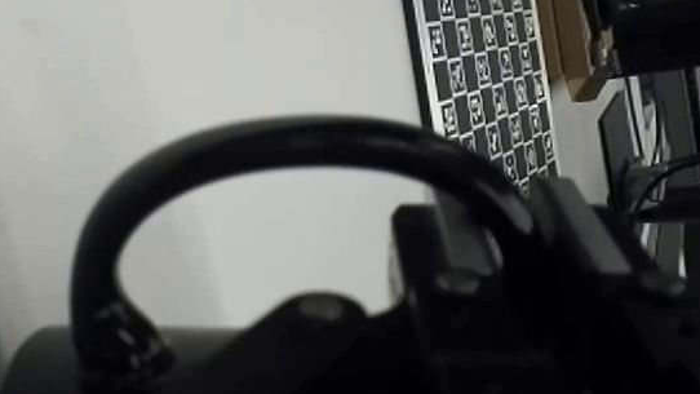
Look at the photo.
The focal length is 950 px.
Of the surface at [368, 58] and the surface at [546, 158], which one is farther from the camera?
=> The surface at [546, 158]
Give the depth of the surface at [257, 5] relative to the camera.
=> Around 0.321 m
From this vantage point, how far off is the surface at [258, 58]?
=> Around 0.317 m
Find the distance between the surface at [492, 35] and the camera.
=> Around 0.582 m
